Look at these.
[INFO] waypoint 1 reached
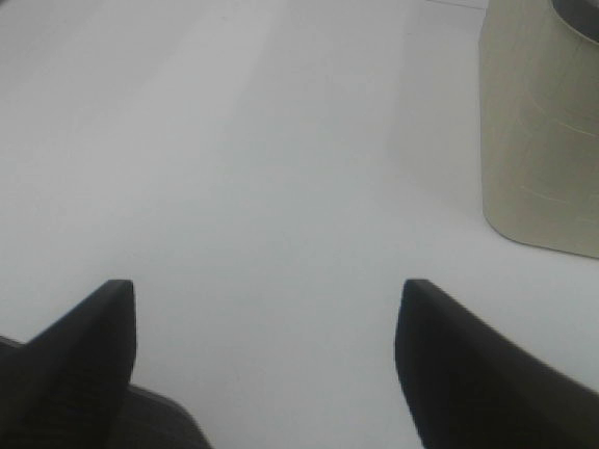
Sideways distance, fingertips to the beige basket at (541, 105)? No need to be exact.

right by 18 centimeters

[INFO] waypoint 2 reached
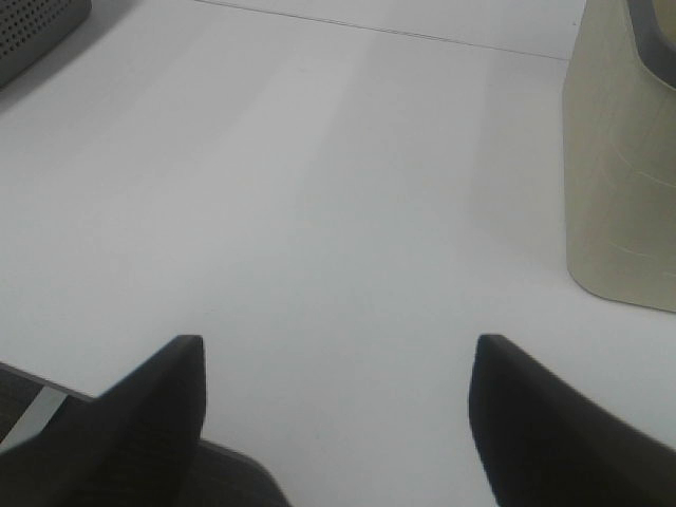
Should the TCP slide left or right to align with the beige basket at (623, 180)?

right

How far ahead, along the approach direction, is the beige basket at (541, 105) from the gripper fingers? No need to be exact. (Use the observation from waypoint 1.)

about 23 centimeters

